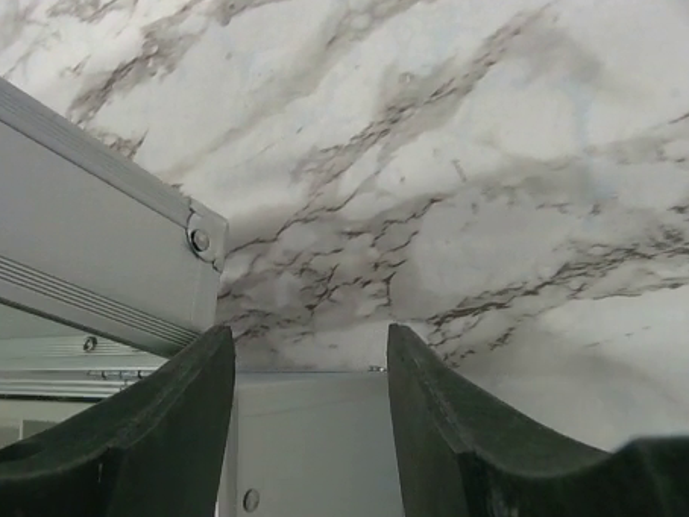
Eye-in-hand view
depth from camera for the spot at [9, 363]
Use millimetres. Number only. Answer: 193
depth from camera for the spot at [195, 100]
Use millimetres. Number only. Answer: 339
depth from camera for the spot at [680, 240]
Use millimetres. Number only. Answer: 205
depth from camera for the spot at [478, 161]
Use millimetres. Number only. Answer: 247
